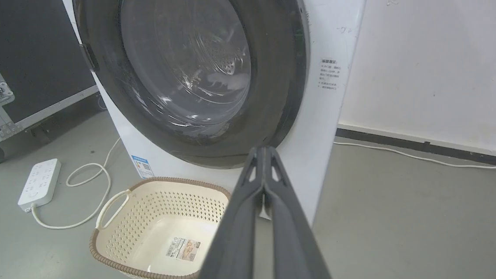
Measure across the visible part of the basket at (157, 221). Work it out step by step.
True size ≈ 25.4 cm
Edge pixels: (134, 278), (175, 178)
Size in the image = √((175 - 134)² + (278 - 178)²) = 108 px
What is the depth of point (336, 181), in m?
0.783
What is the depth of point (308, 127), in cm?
39.9
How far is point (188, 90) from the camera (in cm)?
50.6
